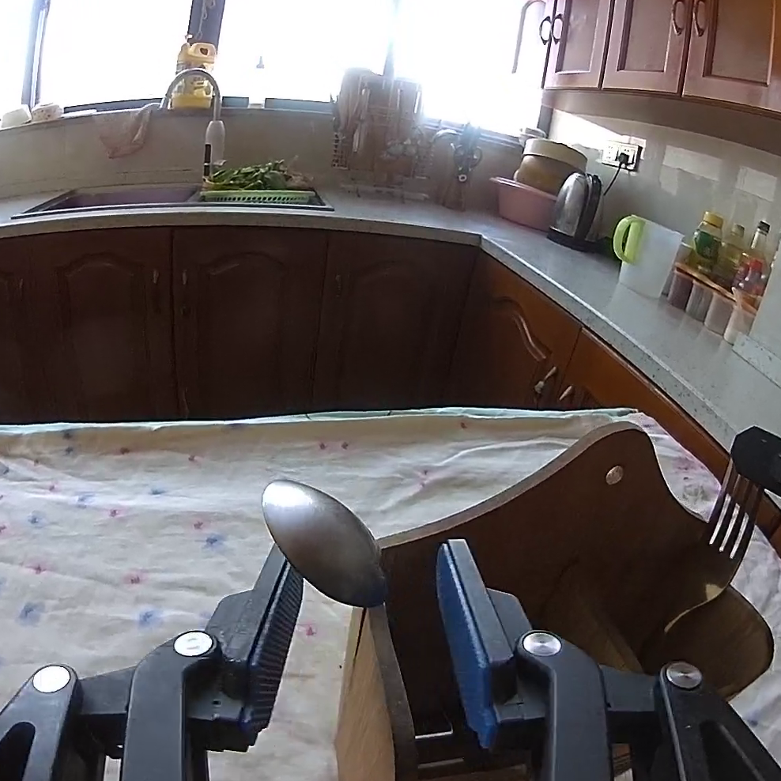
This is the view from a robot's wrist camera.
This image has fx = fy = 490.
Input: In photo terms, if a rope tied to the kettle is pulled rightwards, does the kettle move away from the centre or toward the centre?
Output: away from the centre
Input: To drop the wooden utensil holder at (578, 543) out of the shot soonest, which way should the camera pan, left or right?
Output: left
